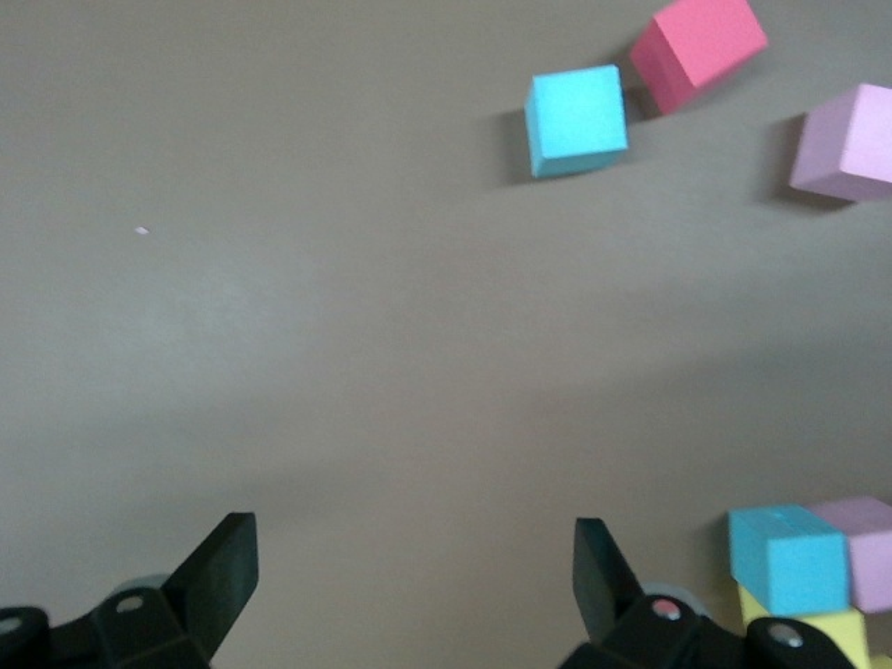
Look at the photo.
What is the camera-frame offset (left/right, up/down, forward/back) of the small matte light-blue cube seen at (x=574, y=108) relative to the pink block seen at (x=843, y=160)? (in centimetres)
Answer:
19.4 to the left / 3.9 up / 0.3 forward
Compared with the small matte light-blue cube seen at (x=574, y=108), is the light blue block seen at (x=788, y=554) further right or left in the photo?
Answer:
right
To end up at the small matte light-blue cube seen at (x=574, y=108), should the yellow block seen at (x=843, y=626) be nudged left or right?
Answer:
left
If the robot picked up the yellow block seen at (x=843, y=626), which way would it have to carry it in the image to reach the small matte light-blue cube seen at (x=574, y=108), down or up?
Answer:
up
